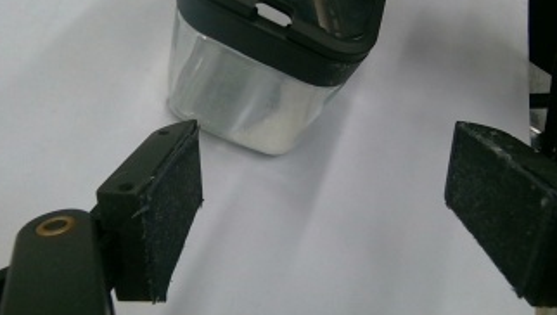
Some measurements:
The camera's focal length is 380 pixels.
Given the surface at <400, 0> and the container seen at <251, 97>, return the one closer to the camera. the container seen at <251, 97>
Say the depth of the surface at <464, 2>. 321 mm.
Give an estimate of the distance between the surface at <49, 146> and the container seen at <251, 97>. About 91 mm apart.
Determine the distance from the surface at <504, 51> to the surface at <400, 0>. roughly 103 mm
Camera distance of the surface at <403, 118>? 240 mm, roughly.
